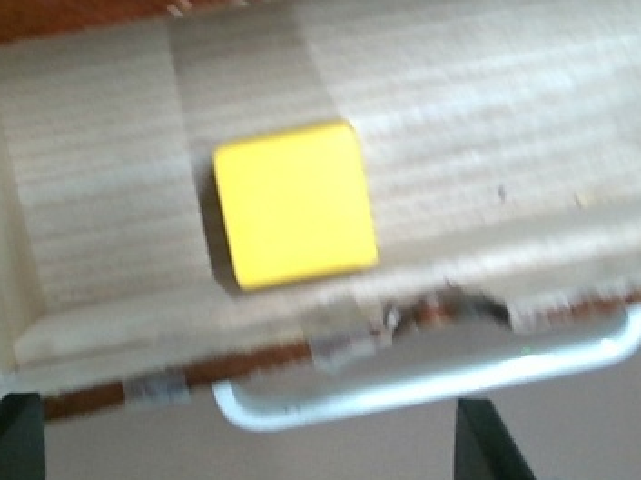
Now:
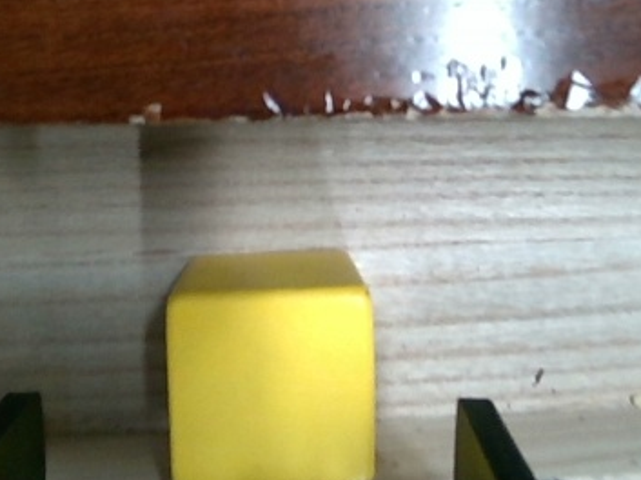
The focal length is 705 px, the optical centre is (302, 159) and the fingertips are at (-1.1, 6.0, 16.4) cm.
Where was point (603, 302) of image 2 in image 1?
[542, 128]
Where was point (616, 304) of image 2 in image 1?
[553, 128]
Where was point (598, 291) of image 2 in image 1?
[537, 121]
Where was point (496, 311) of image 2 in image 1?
[461, 147]
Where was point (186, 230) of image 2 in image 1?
[218, 122]
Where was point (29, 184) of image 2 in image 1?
[97, 106]
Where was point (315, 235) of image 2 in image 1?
[314, 110]
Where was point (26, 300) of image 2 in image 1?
[109, 193]
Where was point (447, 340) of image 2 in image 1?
[427, 175]
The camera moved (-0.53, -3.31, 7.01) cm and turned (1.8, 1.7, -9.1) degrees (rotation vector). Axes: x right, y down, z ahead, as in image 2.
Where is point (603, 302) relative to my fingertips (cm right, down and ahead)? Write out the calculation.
Match in image 1: (542, 128)
Lens distortion: small
With the camera's turn undone = (542, 128) rotated by (-1.8, -1.7, 9.1) degrees = (519, 187)
Shift in y = 187 - 302 = -115 px
Pixels from centre = 187 - 159 = 28 px
Depth = (focal length * move down - pixels from centre * move ahead) / shift = (705 * (-3.31) - 28 * 7.01) / (-115) = (-2333.55 - 196.28) / (-115) = -2529.83 / (-115) = 22.0 cm
Right of the camera = (x - centre x) * depth / focal length = (603 - 302) * 22.0 / 705 = 9.4 cm
Down from the camera = (y - centre y) * depth / focal length = (302 - 159) * 22.0 / 705 = 4.5 cm
Offset = (right, down, depth) - fingertips = (9.4, 4.5, 22.0) - (-1.1, 6.0, 16.4) = (10.5, -1.5, 5.6) cm
Between the fingers? no
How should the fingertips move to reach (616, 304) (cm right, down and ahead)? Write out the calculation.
Match in image 1: (553, 128)
Lens distortion: small
With the camera's turn undone = (553, 128) rotated by (-1.8, -1.7, 9.1) degrees = (530, 188)
Shift in y = 188 - 304 = -116 px
Pixels from centre = 188 - 159 = 29 px
Depth = (focal length * move down - pixels from centre * move ahead) / shift = (705 * (-3.31) - 29 * 7.01) / (-116) = (-2333.55 - 203.29) / (-116) = -2536.84 / (-116) = 21.9 cm
Right of the camera = (x - centre x) * depth / focal length = (616 - 302) * 21.9 / 705 = 9.8 cm
Down from the camera = (y - centre y) * depth / focal length = (304 - 159) * 21.9 / 705 = 4.5 cm
Offset = (right, down, depth) - fingertips = (9.8, 4.5, 21.9) - (-1.1, 6.0, 16.4) = (10.9, -1.5, 5.5) cm
Between the fingers? no
